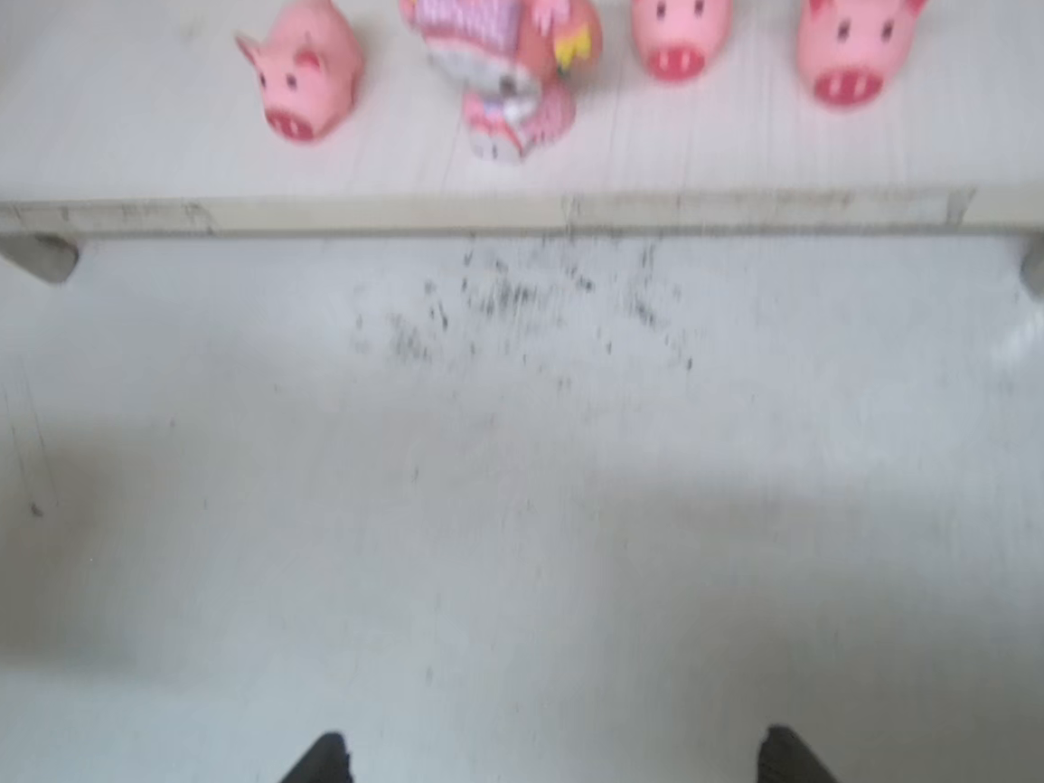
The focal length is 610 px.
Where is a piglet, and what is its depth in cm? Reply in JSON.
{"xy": [306, 59], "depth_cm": 21.6}
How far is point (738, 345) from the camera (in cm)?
24.4
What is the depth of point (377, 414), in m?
0.264
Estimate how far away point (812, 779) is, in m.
0.082
